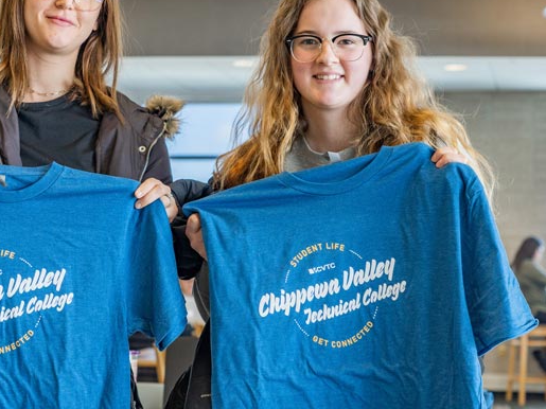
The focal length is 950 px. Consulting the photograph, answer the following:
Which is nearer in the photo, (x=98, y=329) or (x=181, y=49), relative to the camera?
(x=98, y=329)

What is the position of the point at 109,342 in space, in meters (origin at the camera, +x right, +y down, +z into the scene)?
(-0.34, 0.28, 1.94)

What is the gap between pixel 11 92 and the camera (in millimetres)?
2120

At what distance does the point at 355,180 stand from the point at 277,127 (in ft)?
0.99

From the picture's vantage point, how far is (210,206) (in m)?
1.97

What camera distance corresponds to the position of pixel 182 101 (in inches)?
93.5

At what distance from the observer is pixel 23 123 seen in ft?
7.04

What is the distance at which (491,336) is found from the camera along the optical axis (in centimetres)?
184

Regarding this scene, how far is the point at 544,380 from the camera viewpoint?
9112 mm

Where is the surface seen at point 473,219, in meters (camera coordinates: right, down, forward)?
(0.39, 0.03, 1.86)

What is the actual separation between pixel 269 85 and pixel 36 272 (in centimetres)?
69

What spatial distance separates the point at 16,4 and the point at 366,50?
0.80 meters

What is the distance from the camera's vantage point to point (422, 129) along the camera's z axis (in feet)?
6.94

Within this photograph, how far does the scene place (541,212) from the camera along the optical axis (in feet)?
32.9

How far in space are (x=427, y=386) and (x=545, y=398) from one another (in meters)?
7.92

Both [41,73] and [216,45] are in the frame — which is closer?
[41,73]

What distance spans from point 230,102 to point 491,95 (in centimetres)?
293

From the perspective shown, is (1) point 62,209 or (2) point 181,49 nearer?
(1) point 62,209

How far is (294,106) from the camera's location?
2.19m

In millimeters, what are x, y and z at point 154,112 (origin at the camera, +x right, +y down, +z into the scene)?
(-287, -222, 2279)

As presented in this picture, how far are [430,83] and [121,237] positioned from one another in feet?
25.2
